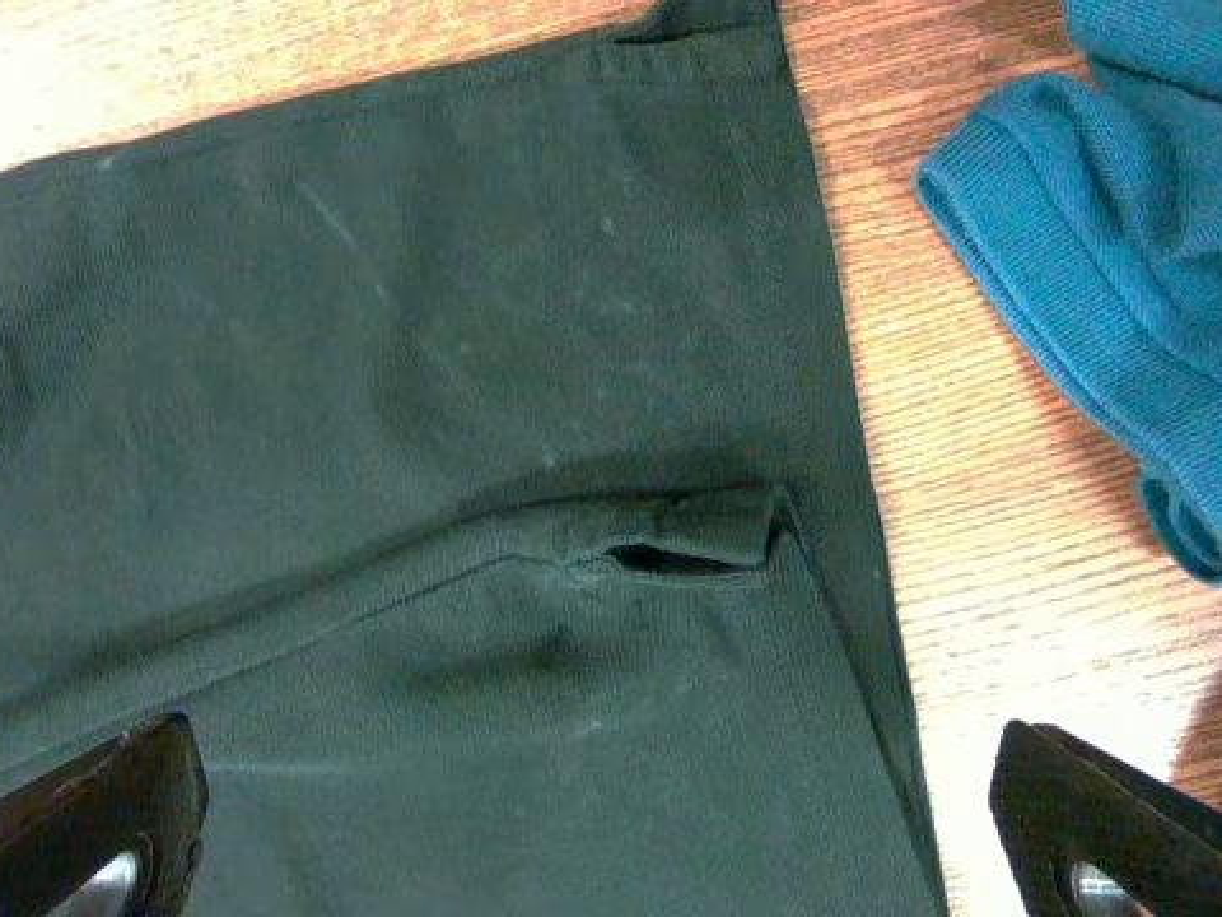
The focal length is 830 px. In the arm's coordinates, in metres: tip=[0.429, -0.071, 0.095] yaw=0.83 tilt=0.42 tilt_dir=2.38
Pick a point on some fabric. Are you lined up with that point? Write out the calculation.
Fabric: pixel (1187, 207)
Going straight down, the gripper lands at: (614, 595)
Offset right in the image ≈ 0.124 m
Offset up in the image ≈ 0.089 m
Image right, in the arm's axes = (cos(yaw), sin(yaw)) = (cos(0.83), sin(0.83)) = (0.675, 0.738)
Image up, in the arm's axes = (-sin(yaw), cos(yaw)) = (-0.738, 0.675)
Move = offset right · image right + offset up · image up = 0.124 · (0.675, 0.738) + 0.089 · (-0.738, 0.675) = (0.018, 0.152) m
Target = tip + move = (0.429, -0.071) + (0.018, 0.152) = (0.447, 0.081) m
Length of the move = √(0.018² + 0.152²) = 0.153 m
Lined up (within 0.02 m)? 0.153 ≥ 0.02, so no
